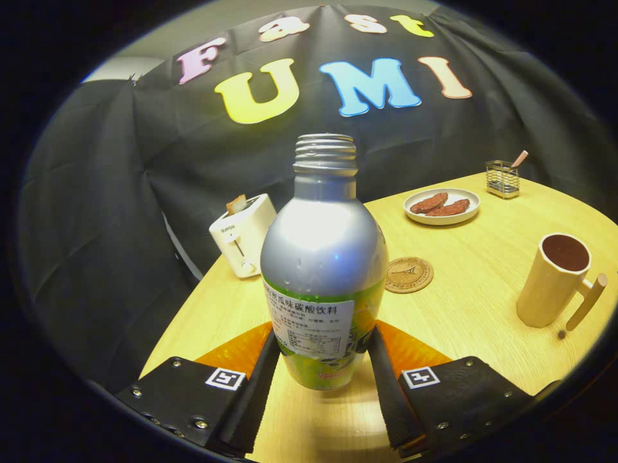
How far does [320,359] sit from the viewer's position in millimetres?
96

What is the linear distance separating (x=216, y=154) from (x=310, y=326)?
765 mm

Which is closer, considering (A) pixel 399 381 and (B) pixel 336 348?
(A) pixel 399 381

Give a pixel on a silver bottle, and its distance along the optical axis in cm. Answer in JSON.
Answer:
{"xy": [324, 257], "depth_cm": 7.6}

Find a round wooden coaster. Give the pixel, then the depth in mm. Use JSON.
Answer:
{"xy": [409, 274], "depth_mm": 303}

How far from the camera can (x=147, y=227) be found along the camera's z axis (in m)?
0.66

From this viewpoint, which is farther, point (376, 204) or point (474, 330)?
point (376, 204)

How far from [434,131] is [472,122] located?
0.24 m

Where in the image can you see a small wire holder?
(503, 177)

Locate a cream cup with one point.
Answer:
(553, 280)

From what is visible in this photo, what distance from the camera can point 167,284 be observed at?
2.246ft

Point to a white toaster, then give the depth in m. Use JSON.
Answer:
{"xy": [242, 235], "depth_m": 0.408}

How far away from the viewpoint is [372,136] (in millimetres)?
641

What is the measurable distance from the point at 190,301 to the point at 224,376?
1.637 feet

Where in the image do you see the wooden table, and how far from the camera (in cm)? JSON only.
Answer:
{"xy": [472, 322], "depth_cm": 17.4}

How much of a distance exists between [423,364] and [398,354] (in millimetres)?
16

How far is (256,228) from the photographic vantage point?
0.42 m

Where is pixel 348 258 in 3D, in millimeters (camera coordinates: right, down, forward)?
(15, 11, 77)

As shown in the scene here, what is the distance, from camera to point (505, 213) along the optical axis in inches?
13.26

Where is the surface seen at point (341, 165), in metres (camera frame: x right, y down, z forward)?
(0.013, -0.030, 0.080)

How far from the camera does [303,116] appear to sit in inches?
24.24

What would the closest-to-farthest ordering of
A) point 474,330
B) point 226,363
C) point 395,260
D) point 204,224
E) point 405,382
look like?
point 405,382, point 226,363, point 474,330, point 395,260, point 204,224

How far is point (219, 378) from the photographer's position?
61 mm
